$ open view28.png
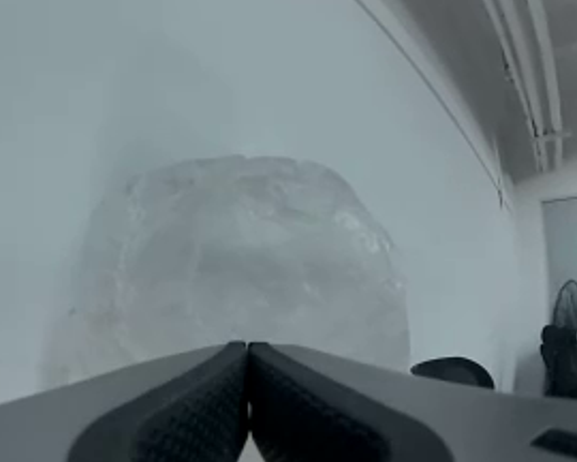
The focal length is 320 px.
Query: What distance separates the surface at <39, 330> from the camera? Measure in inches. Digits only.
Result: 10.2
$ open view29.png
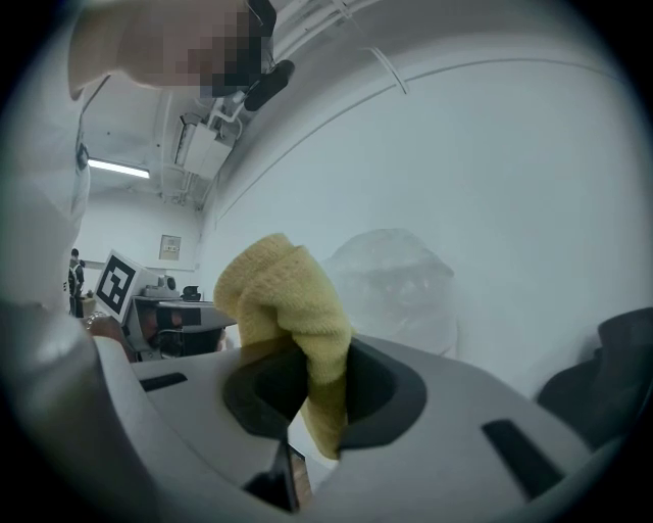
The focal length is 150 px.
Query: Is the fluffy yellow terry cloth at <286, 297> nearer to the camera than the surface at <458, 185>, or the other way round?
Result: fluffy yellow terry cloth at <286, 297>
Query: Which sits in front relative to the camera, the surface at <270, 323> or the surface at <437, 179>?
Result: surface at <270, 323>
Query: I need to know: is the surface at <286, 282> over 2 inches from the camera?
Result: yes
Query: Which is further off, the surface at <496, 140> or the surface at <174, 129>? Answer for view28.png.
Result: surface at <496, 140>
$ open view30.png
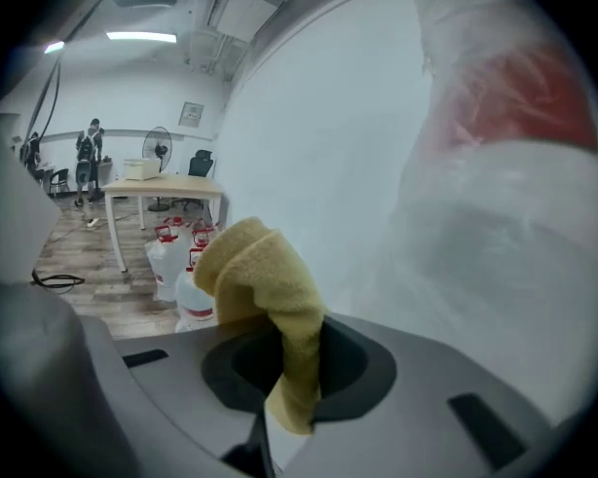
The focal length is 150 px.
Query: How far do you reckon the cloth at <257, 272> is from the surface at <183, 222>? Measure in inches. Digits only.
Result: 53.6
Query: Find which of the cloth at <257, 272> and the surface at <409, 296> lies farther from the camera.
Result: surface at <409, 296>
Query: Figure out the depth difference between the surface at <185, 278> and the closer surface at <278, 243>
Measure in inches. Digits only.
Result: 22.1
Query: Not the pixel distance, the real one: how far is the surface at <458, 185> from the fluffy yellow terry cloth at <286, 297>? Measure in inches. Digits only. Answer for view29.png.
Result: 20.7
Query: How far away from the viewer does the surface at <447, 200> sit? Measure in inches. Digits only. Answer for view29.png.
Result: 14.3
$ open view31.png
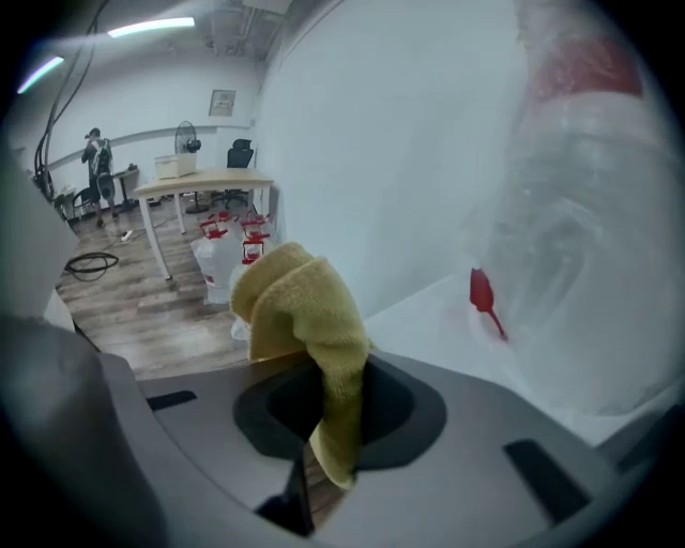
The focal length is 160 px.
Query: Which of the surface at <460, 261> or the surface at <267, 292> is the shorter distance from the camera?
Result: surface at <267, 292>
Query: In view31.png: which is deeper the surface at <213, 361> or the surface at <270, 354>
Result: surface at <213, 361>
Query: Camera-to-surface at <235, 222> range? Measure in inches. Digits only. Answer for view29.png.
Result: 53.5
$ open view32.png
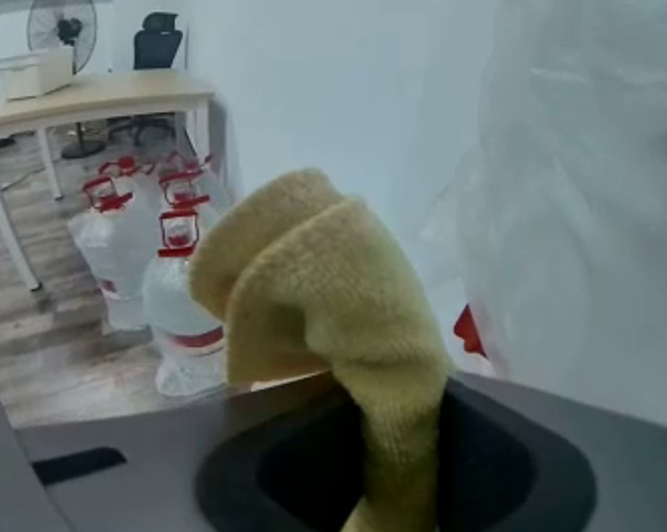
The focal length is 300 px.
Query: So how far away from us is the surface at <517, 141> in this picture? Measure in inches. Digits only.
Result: 9.7
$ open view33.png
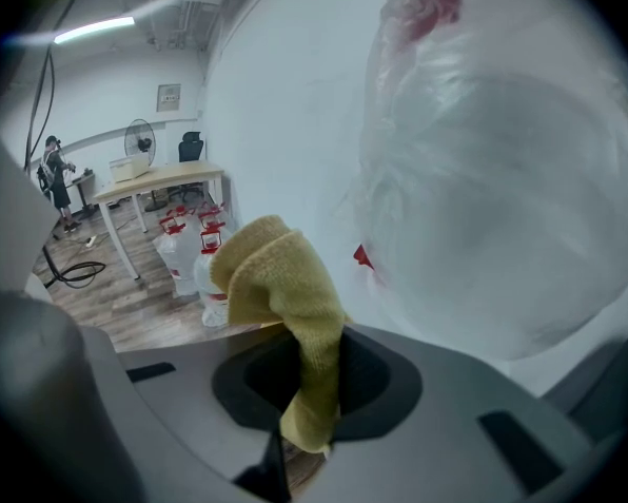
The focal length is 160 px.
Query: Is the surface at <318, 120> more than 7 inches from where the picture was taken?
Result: yes
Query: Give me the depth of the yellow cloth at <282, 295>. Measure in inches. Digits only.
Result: 3.3
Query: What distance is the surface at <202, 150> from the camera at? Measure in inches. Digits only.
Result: 83.1
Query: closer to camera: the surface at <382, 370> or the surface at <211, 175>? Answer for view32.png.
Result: surface at <382, 370>
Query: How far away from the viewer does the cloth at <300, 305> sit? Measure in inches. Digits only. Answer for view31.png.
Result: 3.1
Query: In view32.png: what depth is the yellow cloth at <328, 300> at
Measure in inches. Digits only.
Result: 3.3
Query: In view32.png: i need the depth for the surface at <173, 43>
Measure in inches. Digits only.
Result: 84.1
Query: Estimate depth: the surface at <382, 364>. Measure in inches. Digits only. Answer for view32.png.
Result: 3.4
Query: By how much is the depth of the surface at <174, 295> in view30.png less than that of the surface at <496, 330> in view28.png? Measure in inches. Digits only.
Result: 40.1
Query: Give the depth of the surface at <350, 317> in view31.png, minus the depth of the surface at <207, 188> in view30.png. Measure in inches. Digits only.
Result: -42.0
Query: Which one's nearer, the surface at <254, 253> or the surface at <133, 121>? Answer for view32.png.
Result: surface at <254, 253>
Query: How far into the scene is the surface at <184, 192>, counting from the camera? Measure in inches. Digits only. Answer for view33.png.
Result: 97.1
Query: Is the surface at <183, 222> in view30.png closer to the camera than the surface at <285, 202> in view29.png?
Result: no
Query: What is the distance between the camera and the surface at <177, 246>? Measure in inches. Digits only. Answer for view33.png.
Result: 31.7
